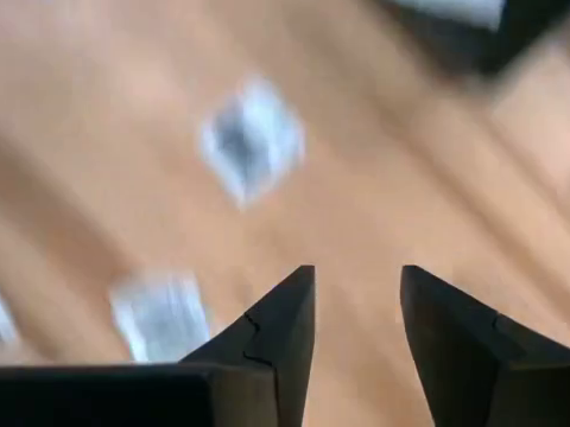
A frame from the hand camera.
> What's the z-distance of the surface at [316, 119] from the camera?
roughly 235 mm
> What's the z-distance of the surface at [501, 169] from the camera?
roughly 225 mm
> What's the z-distance of the surface at [480, 261] from the camera?
roughly 229 mm
> What's the z-distance of the surface at [239, 26] from the camera?
roughly 237 mm
> What's the z-distance of the surface at [316, 75] from the camera?
roughly 234 mm
